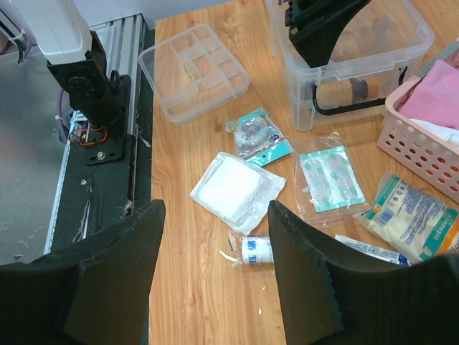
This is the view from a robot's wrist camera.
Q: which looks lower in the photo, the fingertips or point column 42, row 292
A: Point column 42, row 292
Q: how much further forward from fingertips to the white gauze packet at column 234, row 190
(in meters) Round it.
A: 0.15 m
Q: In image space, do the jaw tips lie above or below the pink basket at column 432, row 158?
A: Below
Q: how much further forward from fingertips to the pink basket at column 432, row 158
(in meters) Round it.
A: 0.13 m
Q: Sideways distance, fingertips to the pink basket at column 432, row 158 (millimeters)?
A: 242 mm right
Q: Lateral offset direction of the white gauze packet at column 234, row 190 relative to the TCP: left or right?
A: Right
